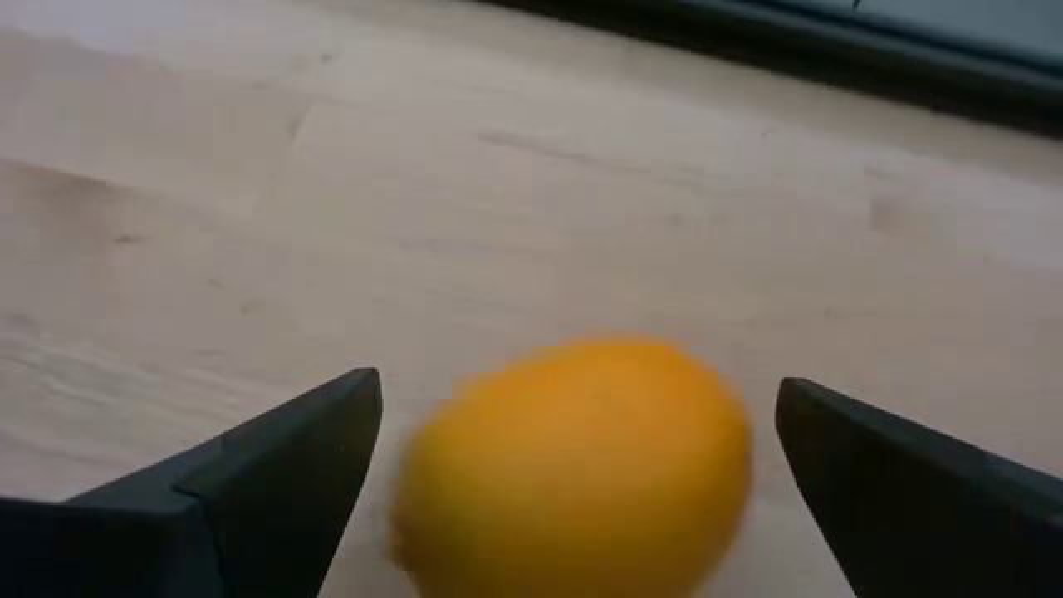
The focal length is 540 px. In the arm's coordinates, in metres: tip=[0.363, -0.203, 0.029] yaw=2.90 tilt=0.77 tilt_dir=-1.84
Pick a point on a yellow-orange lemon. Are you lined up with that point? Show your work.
Yellow-orange lemon: at (573, 465)
Where the gripper would land, going straight down: (584, 398)
Error right in the picture ~ -0.003 m
Error up in the picture ~ -0.014 m
Picture right, in the arm's axes = (cos(yaw), sin(yaw)) = (cos(2.90), sin(2.90)) = (-0.971, 0.239)
Picture up, in the arm's axes = (-sin(yaw), cos(yaw)) = (-0.239, -0.971)
Move = error right * picture right + error up * picture up = -0.003 * (-0.971, 0.239) + (-0.014) * (-0.239, -0.971) = (0.006, 0.013) m
New position = tip + move = (0.363, -0.203) + (0.006, 0.013) = (0.369, -0.190) m
Distance to move = sqrt(0.006**2 + 0.013**2) = 0.014 m
Lined up (within 0.02 m)? 0.014 < 0.02, so yes
